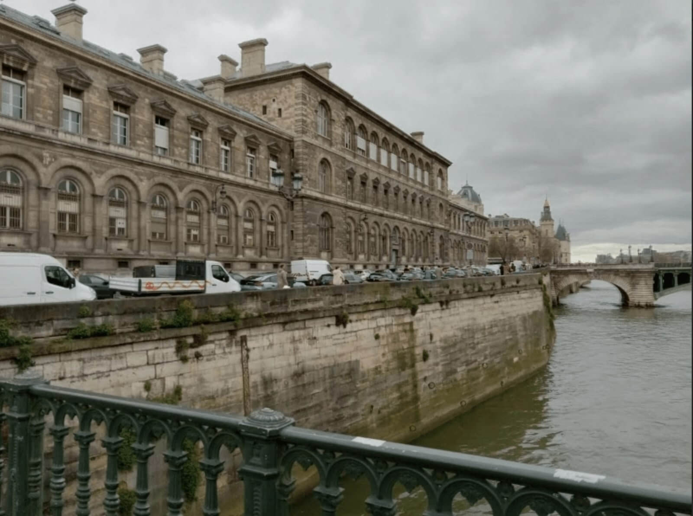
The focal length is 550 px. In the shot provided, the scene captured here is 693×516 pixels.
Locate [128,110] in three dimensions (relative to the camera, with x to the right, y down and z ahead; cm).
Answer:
(-1031, -697, 2586)

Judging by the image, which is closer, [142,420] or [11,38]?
[142,420]

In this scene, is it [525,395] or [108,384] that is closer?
[108,384]

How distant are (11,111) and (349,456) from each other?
77.9 ft

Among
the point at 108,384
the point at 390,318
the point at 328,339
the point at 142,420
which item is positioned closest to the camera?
the point at 142,420

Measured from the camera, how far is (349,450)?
8.73ft

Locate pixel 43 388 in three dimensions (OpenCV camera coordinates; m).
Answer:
(-2.14, 0.92, 3.86)

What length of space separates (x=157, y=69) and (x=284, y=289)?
24.3 metres

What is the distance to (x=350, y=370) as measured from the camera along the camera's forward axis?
15180mm

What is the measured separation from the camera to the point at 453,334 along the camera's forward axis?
21000 mm

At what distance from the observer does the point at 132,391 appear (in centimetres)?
950

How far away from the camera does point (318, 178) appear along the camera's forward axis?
38562 millimetres

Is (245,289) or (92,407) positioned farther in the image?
(245,289)

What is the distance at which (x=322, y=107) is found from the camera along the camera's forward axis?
130ft

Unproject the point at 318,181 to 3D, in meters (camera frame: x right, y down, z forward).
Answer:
(-1.99, -5.39, 38.34)

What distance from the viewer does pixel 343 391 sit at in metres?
14.7

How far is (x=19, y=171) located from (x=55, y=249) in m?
3.43

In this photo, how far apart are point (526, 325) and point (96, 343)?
24073mm

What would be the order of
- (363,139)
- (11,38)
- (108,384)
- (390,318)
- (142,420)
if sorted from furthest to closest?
(363,139), (11,38), (390,318), (108,384), (142,420)

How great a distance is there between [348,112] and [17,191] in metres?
26.1

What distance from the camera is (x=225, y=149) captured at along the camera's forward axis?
31.4 meters

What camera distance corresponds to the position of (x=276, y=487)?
2.89 meters

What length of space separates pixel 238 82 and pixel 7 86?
66.5 ft
